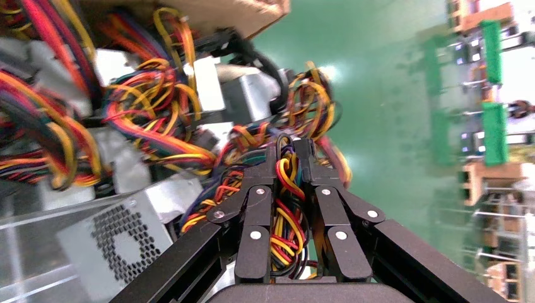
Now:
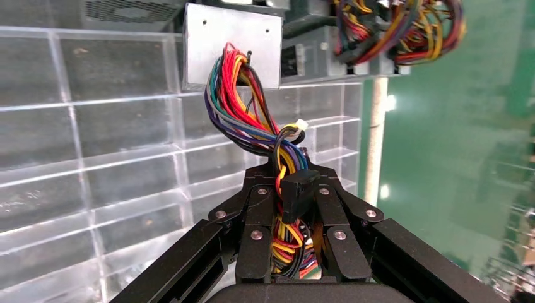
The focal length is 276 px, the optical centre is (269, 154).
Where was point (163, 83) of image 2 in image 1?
[6, 275]
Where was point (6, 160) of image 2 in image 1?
out of view
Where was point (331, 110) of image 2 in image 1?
hidden
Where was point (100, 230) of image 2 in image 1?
out of view
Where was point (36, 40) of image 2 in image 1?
out of view
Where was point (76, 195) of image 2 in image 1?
out of view
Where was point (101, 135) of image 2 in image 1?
out of view
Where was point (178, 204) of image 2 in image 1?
out of view
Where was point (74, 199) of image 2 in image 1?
out of view
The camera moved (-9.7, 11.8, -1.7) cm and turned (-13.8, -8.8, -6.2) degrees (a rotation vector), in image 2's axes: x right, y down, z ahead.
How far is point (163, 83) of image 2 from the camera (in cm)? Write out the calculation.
Same point in image 1: (6, 275)
Lens distortion: small
With the camera's turn undone = (6, 275) rotated by (13.8, 8.8, 6.2) degrees = (82, 171)
Shift in y = 171 − 83 = 88 px
Pixels from centre = 171 − 154 = 17 px
Depth = (focal length × move down − pixels from centre × move ahead) ÷ shift = (276 × 11.8 − 17 × (-1.7)) ÷ 88 = (3256.8 − (-28.9)) ÷ 88 = 3285.7 ÷ 88 = 37.3 cm
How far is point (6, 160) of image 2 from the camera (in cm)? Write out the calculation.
Same point in image 1: out of view, so can't triangulate
Estimated depth ≈ 29.2 cm
